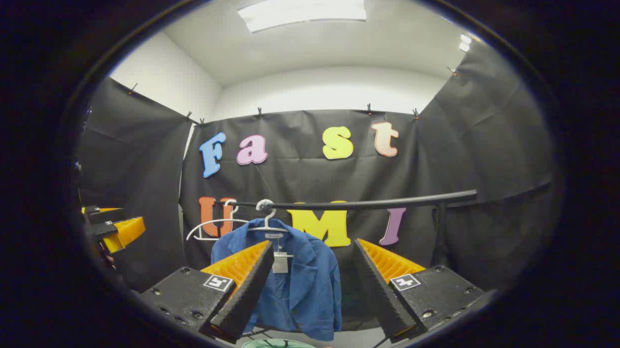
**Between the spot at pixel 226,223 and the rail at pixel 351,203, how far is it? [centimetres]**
About 87.6 cm

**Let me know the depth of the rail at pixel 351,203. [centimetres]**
About 30.8 cm

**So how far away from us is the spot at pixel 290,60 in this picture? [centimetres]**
About 170.1 cm

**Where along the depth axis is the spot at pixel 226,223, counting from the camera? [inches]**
About 34.1 in

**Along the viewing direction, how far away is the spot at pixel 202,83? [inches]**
About 63.4 in

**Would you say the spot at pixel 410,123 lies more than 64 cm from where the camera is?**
Yes

